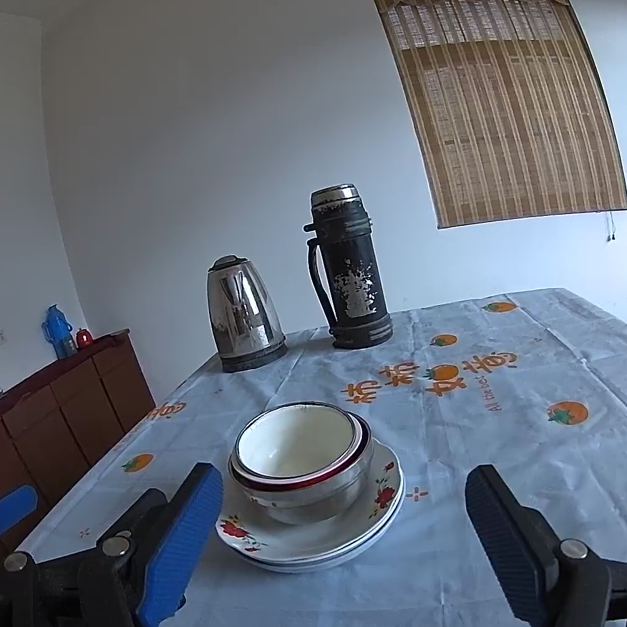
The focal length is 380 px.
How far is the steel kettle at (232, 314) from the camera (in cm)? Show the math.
Actual span ≈ 14.5 cm
Opposite edges: (210, 321), (271, 302)
Apparent span = √((271 - 210)² + (321 - 302)²) = 64 px
Distance from the camera = focal length × actual span / apparent span = 380 × 14.5 / 64 = 86.1 cm
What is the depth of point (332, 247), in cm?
72.8
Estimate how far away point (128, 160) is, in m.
1.954
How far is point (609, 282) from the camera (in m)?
1.791
